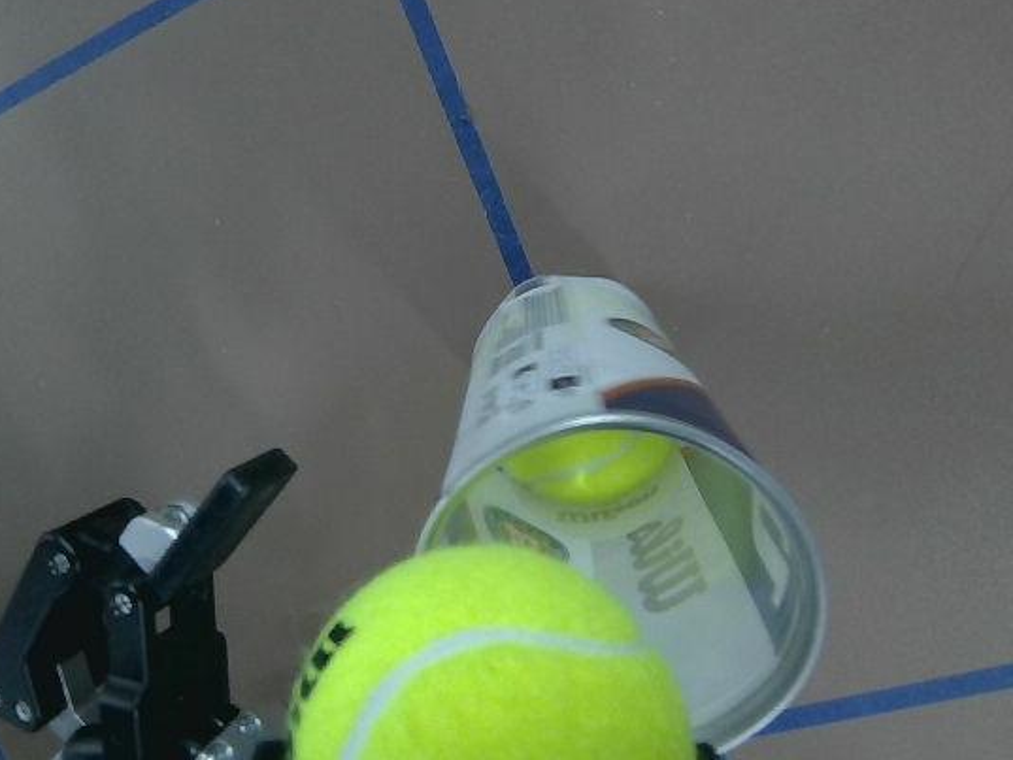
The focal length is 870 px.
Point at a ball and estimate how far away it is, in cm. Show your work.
Location: (478, 651)
Endpoints: (312, 652), (655, 652)
Size in the image = 655 − 312 = 343 px
Actual size ≈ 5.8 cm
Depth = focal length × actual size / size in the image = 870 × 5.8 / 343 = 14.7 cm
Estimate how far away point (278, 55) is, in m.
0.39
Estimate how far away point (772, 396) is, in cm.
35.6
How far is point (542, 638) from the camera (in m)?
0.14
